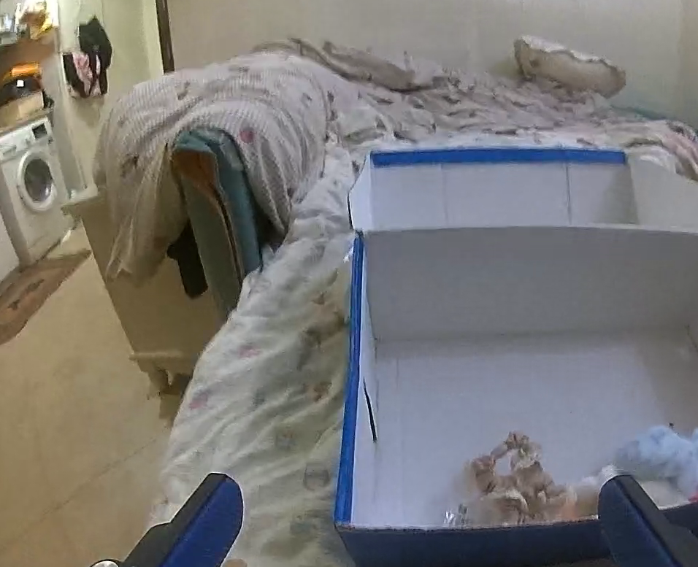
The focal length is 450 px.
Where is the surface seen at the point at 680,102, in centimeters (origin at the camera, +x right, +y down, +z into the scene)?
(137.7, -86.3, 145.4)

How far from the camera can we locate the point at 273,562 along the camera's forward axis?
264 millimetres

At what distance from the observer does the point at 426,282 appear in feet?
1.208

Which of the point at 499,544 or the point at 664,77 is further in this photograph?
the point at 664,77

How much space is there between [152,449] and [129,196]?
2.040ft

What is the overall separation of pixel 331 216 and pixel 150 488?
744mm

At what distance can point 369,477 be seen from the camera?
0.282 meters

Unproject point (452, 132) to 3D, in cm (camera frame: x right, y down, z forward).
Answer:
(30.5, -47.8, 132.6)

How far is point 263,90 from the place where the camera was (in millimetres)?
776

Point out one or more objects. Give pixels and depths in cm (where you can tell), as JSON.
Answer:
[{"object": "light blue plush", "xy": [673, 454], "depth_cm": 21.9}, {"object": "washing machine", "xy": [34, 180]}, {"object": "blue cardboard box", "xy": [469, 549], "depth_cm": 19.5}, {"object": "beige patterned soft toy", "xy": [512, 479], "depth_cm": 26.2}, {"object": "quilt-draped chair", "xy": [206, 195], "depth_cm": 57.0}]

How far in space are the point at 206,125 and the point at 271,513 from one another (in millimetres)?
472

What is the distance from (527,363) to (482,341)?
0.047 metres

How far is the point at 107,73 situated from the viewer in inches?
110.22

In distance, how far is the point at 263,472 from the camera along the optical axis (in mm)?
332

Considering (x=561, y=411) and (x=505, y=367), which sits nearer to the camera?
(x=561, y=411)

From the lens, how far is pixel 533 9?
1.411 meters

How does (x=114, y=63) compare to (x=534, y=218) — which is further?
(x=114, y=63)

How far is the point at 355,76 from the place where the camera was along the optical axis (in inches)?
58.47
